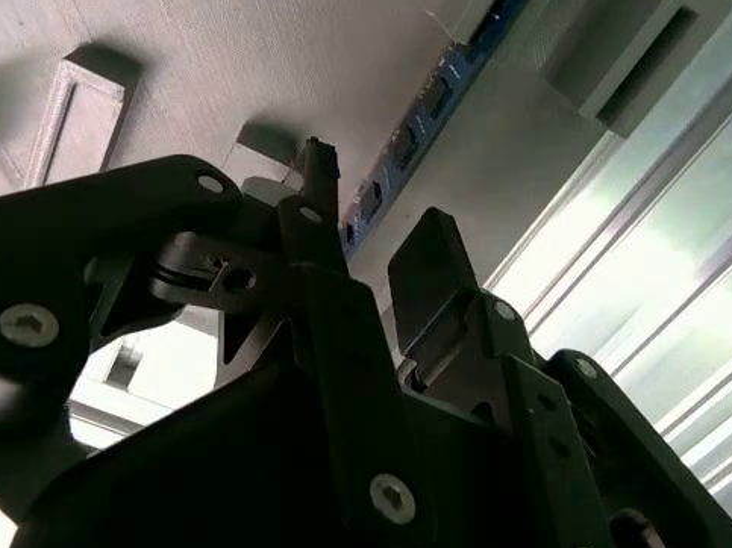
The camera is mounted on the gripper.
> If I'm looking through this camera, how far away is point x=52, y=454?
6.7 centimeters
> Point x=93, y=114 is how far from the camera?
14.9 centimeters
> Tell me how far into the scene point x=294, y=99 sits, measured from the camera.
16.0 centimeters
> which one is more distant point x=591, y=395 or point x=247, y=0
point x=247, y=0
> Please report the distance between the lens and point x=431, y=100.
14.7 centimeters
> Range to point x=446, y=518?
7.6 centimeters
